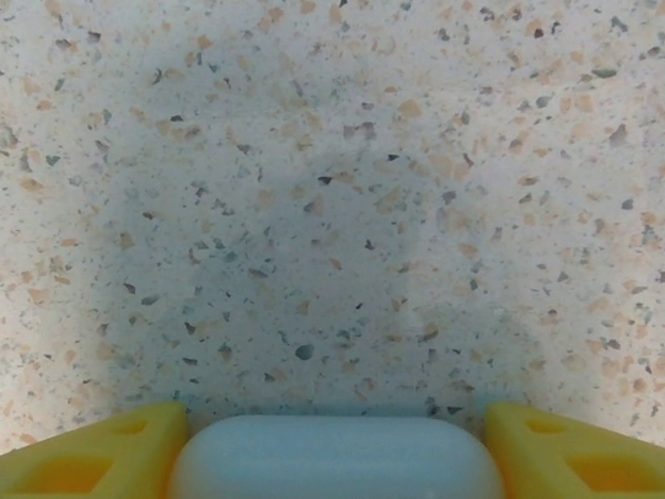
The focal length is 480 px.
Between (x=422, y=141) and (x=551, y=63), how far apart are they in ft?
0.091

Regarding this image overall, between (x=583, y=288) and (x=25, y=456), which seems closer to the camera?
(x=25, y=456)

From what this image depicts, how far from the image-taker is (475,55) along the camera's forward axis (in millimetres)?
89

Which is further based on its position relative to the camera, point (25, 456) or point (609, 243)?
point (609, 243)

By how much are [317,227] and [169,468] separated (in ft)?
0.163

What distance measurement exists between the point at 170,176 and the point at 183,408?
44mm

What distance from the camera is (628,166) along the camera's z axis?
0.090 metres

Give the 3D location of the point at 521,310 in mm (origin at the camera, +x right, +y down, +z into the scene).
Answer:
(36, 12, 93)

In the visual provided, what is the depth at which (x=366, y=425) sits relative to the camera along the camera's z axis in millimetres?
80

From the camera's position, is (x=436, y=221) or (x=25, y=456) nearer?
(x=25, y=456)

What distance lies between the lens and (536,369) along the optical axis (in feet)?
0.307

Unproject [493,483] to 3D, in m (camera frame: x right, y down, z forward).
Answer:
(0.026, 0.037, 0.076)

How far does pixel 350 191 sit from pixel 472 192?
0.075ft

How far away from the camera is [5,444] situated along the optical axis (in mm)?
97

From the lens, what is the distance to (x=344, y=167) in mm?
91

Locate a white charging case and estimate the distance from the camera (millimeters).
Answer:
(334, 478), 71 millimeters

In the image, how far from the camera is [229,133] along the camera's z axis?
0.091m

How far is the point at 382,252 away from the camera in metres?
0.092
